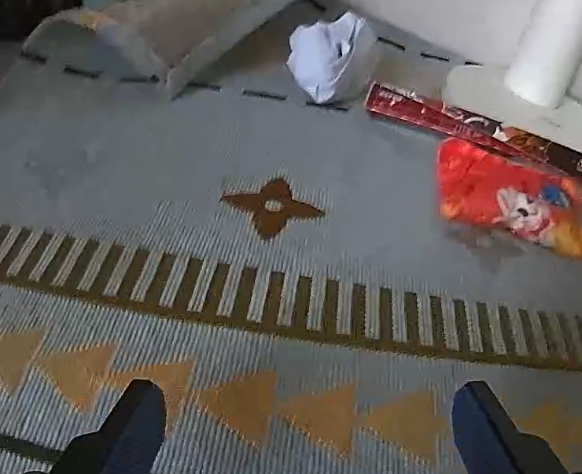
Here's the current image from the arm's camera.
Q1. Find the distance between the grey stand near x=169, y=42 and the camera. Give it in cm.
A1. 25cm from the camera.

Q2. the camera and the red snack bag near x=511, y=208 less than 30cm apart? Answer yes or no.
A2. yes

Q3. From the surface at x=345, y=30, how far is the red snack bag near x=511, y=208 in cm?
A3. The distance is about 15cm.

